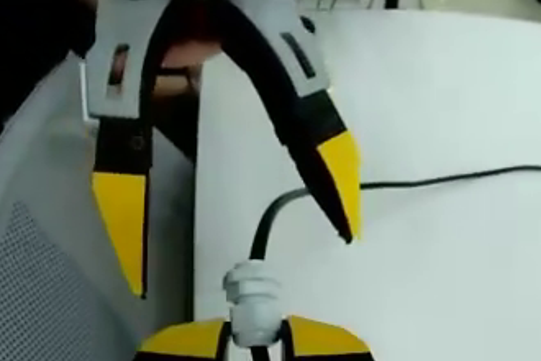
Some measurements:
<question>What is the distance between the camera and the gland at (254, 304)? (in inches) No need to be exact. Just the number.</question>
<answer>5</answer>
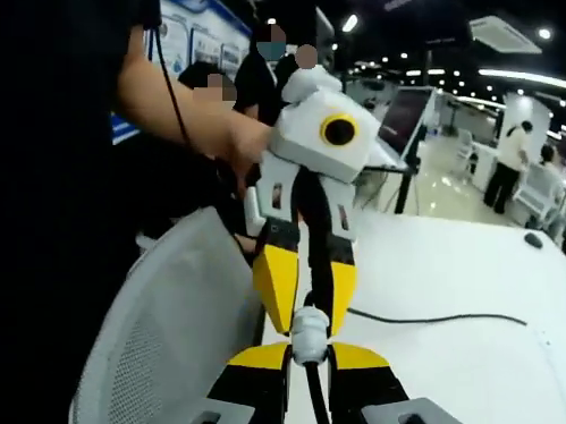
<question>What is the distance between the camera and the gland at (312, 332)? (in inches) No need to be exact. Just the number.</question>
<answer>5</answer>
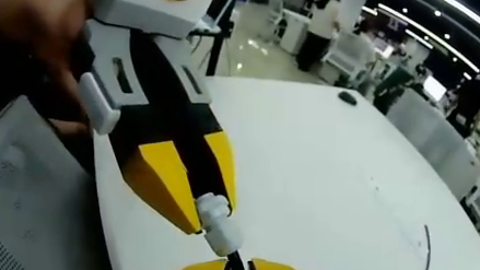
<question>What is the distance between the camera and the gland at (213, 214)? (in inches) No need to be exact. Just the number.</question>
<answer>4</answer>
